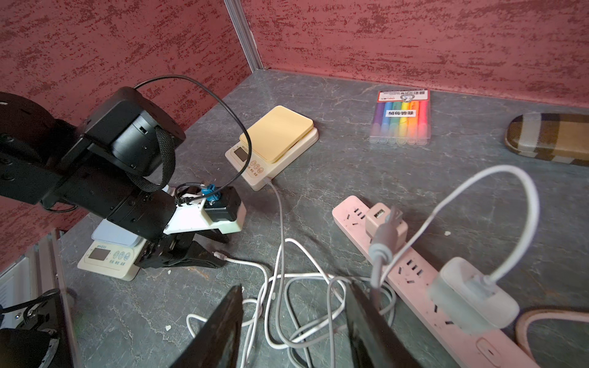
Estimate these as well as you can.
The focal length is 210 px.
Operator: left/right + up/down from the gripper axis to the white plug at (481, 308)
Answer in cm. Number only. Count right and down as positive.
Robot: +14.1, +6.0
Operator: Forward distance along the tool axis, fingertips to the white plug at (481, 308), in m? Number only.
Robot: 0.036
